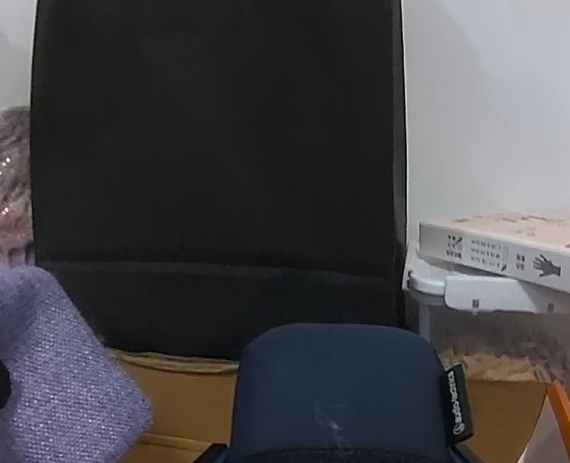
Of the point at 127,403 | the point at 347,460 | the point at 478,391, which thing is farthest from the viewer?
the point at 478,391

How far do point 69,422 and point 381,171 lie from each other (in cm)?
19.1

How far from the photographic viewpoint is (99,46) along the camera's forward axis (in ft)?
1.07

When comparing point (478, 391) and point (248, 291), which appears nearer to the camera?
point (478, 391)

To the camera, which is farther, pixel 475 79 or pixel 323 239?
pixel 475 79

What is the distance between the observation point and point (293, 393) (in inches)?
5.26

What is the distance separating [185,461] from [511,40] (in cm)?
36.7

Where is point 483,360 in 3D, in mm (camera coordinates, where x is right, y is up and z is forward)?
(115, -73, 294)

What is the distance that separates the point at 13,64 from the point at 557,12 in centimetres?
47.4

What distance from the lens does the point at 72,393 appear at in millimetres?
205

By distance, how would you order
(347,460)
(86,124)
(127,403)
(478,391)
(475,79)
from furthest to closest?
(475,79), (86,124), (478,391), (127,403), (347,460)

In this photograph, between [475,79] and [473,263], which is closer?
[473,263]

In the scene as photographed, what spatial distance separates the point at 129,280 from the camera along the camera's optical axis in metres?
0.34

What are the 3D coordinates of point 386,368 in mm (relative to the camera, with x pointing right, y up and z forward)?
(27, -36, 140)

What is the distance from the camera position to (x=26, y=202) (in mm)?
375

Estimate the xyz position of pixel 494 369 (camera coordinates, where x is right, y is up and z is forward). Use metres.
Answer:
(0.119, -0.076, 0.285)

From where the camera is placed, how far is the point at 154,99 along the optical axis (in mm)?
320

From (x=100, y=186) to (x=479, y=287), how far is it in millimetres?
239

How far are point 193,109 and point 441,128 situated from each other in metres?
0.18

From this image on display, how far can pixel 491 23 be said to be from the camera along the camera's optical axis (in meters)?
0.35

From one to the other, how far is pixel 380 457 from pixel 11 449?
141mm

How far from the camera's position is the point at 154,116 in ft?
1.05

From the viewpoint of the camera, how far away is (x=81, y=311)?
356 mm
